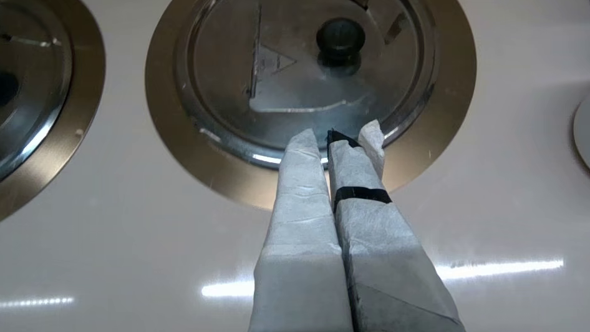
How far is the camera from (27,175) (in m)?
0.34

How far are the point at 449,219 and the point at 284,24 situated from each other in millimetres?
224

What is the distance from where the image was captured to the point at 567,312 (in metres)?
0.28

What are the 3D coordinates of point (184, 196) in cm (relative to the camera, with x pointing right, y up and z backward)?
(-8.9, -2.4, -32.4)

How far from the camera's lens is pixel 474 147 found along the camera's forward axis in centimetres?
32.5

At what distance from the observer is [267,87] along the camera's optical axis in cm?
34.9

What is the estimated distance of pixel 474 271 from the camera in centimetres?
29.6

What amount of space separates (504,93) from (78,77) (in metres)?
0.38

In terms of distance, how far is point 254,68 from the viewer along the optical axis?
35.6cm

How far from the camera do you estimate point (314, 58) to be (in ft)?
1.17

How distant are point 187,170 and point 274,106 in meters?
0.09

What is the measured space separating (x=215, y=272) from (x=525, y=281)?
228mm

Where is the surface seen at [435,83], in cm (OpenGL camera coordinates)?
(12.0, 7.1, -34.3)

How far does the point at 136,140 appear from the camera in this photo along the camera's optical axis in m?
0.34

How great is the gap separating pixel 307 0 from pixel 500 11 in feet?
0.58

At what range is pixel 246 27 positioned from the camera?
0.37 m

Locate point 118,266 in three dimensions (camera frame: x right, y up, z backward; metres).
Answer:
(-0.136, -0.077, -0.308)

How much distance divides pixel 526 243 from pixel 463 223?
0.05 meters
